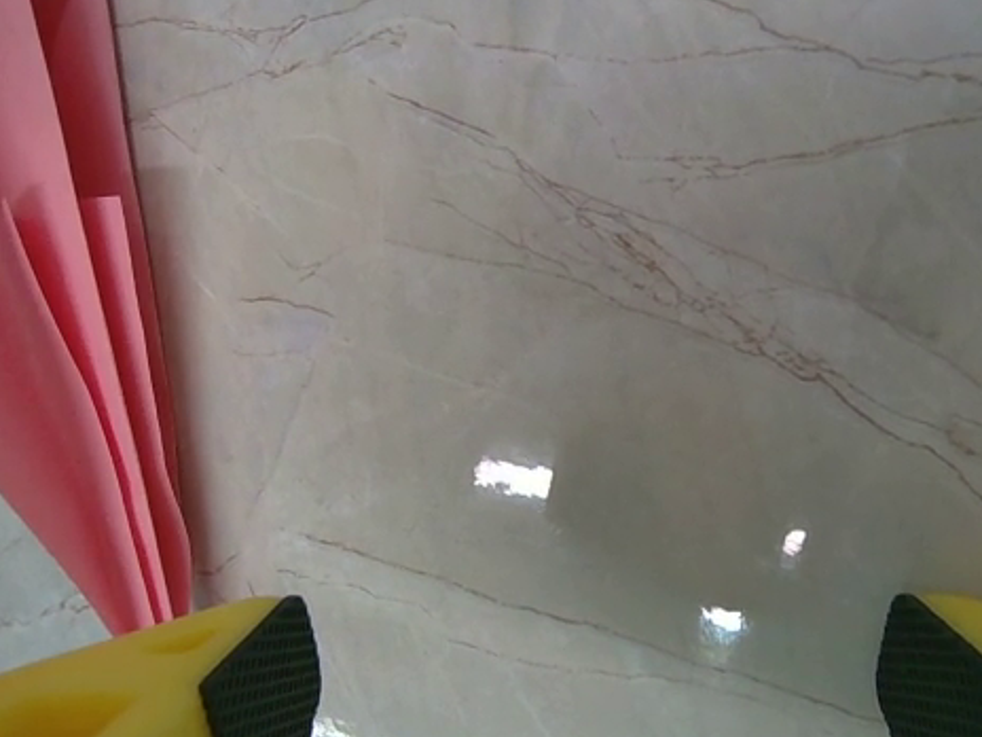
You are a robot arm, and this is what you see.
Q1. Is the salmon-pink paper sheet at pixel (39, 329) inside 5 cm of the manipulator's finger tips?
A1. no

